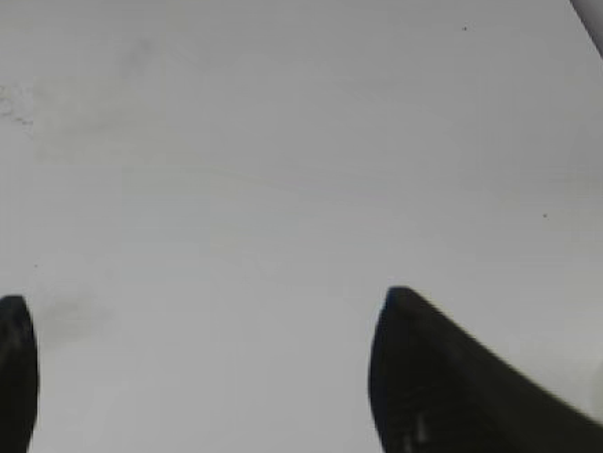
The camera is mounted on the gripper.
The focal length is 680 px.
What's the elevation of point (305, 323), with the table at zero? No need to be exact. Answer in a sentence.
It's 0 in up.
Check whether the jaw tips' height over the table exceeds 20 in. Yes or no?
no
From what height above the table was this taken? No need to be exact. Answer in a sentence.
It's 13 in up.
